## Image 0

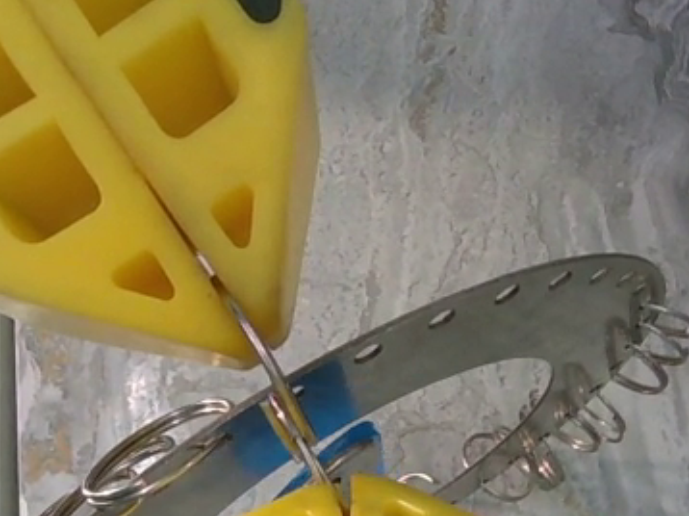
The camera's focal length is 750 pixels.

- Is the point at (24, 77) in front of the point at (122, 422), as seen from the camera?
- Yes
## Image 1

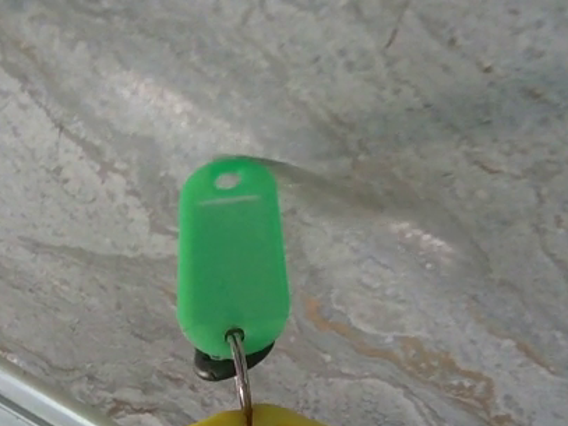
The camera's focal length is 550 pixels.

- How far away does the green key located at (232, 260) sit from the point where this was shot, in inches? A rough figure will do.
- 4 inches
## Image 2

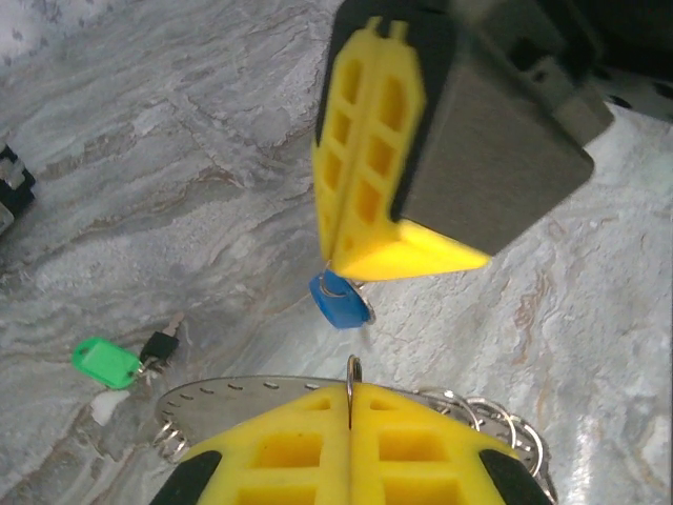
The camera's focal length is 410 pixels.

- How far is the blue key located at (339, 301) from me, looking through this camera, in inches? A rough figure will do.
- 5 inches
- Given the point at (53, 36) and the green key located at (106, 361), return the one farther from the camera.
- The point at (53, 36)
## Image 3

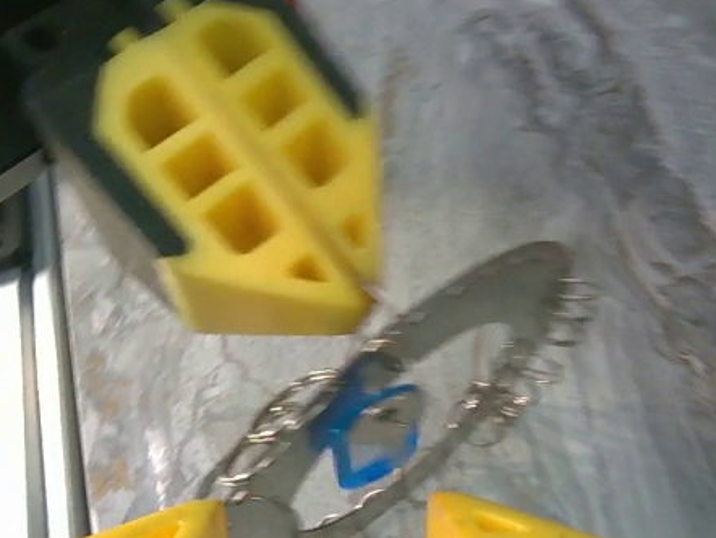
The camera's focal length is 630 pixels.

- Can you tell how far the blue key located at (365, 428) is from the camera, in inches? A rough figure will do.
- 5 inches
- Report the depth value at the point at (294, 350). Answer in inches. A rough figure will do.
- 11 inches
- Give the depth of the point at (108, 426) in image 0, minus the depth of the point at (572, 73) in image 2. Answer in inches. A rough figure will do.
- 7 inches
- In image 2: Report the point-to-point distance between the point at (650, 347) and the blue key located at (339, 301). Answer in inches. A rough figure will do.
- 9 inches
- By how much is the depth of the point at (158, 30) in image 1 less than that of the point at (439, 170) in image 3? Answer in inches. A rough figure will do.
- 8 inches
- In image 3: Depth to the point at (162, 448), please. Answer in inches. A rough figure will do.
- 11 inches
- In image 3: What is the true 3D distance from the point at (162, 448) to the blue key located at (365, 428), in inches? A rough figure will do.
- 6 inches
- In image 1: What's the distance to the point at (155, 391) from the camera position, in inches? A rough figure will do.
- 7 inches
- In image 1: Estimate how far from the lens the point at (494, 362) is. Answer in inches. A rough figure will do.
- 5 inches
